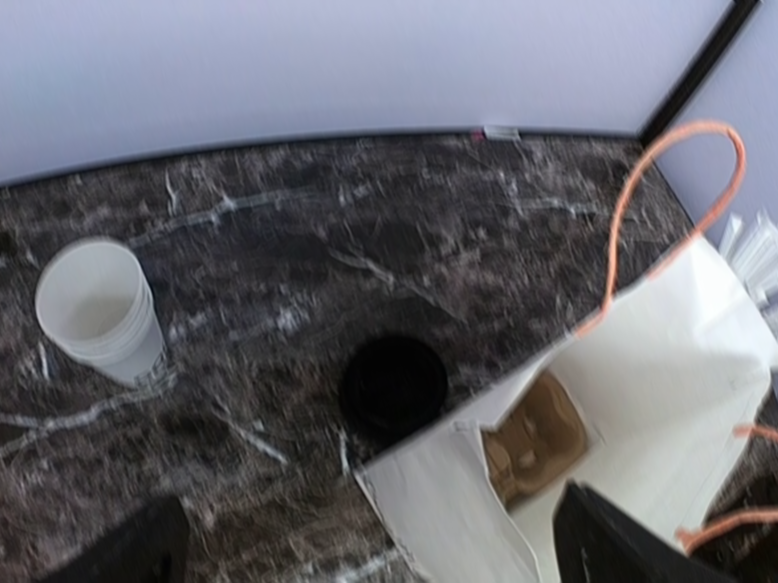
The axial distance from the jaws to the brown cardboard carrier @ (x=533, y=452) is 248 mm.
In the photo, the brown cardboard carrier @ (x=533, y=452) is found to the right of the gripper.
